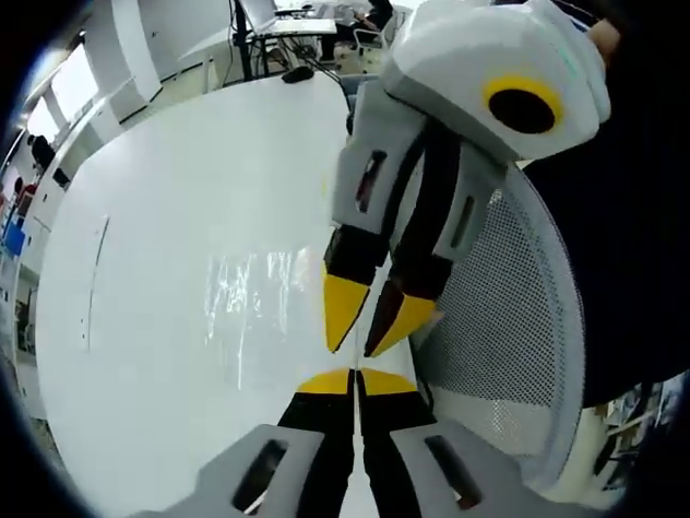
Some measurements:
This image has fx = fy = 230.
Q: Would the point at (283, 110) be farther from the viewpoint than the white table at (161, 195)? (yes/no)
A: Yes.
